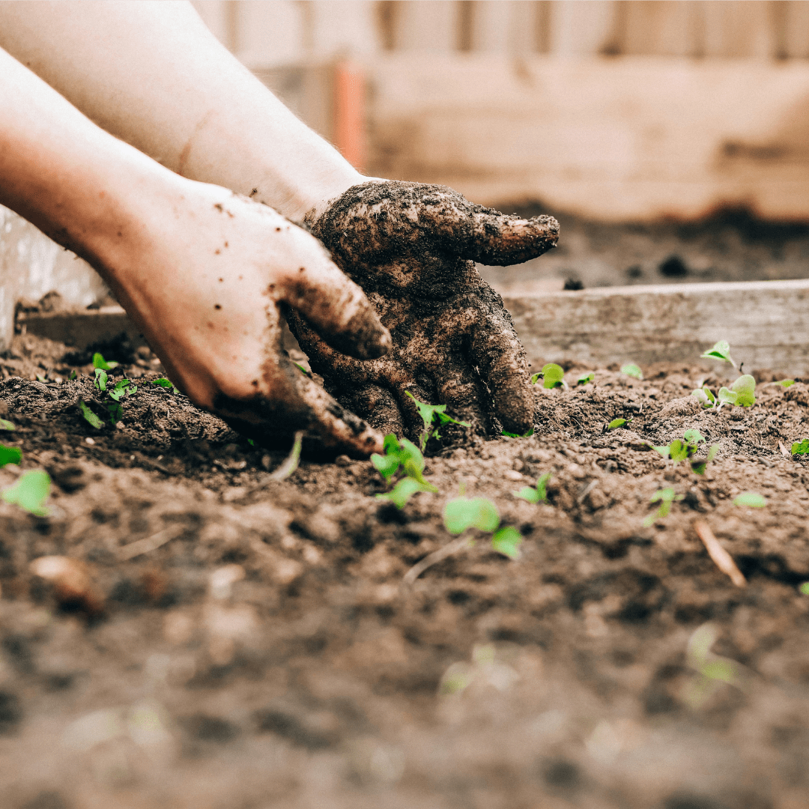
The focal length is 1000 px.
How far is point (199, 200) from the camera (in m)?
0.615
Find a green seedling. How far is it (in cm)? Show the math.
Position in the image: (708, 667)
Endpoints: (705, 624), (711, 694)
Apparent size = √((711 − 705)² + (694 − 624)²) = 70 px
True size ≈ 3.2 cm
Distance = focal length × true size / apparent size = 1000 × 3.2 / 70 = 45.7 cm
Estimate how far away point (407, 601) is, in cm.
49.7
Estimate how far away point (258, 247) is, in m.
0.614
